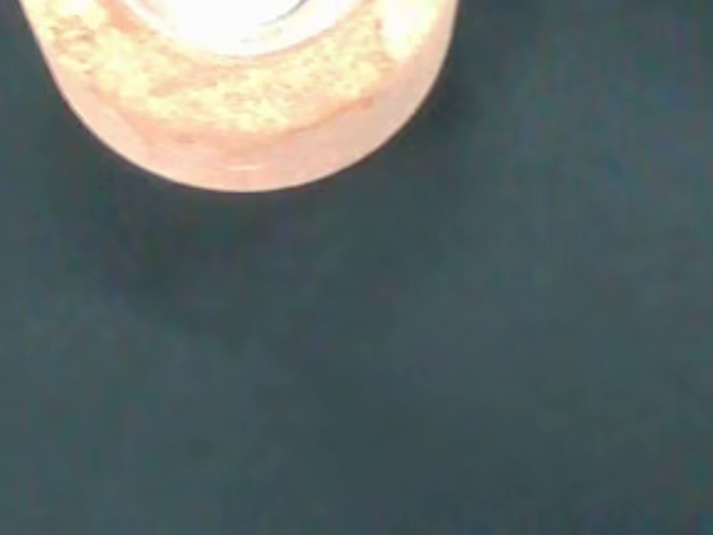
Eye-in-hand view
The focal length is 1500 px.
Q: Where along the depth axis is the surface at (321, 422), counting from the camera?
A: Approximately 26.7 centimetres.
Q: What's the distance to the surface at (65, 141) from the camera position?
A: Approximately 28.1 centimetres.
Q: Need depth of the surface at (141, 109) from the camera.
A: Approximately 25.5 centimetres.
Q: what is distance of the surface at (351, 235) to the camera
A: Approximately 27.8 centimetres.
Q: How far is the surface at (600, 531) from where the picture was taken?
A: Approximately 26.4 centimetres.
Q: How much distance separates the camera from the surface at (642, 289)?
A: Approximately 27.7 centimetres.
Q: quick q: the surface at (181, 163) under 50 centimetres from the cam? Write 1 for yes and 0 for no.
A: 1
